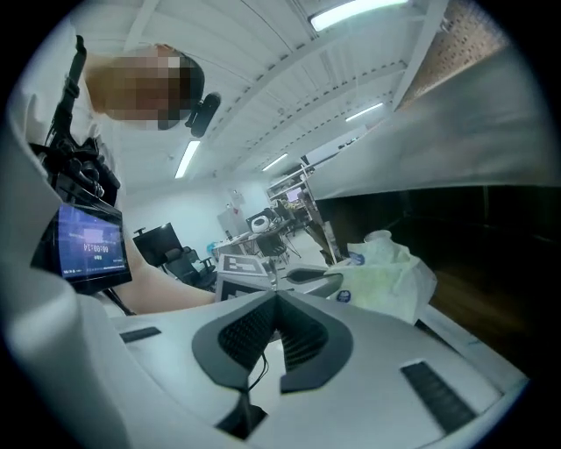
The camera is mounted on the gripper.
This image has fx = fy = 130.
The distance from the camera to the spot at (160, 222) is 259 centimetres.
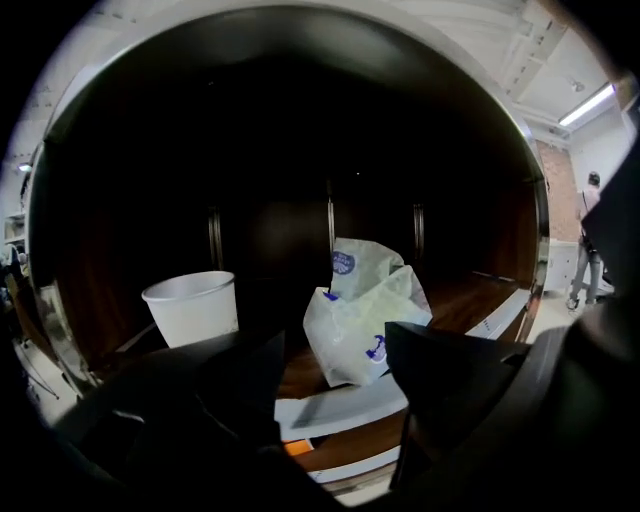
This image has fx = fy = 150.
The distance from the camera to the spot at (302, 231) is 42 centimetres.
